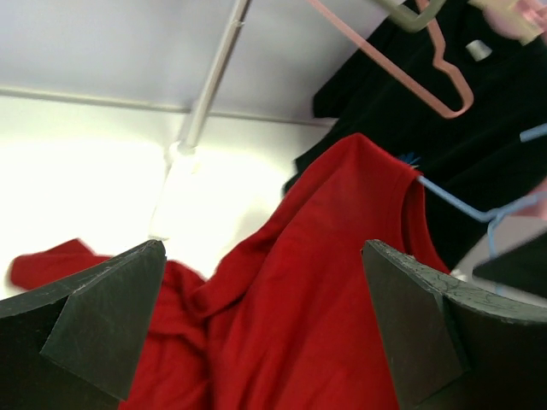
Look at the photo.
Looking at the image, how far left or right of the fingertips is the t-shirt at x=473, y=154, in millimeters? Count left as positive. -280
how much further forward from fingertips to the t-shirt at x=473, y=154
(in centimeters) 26.5
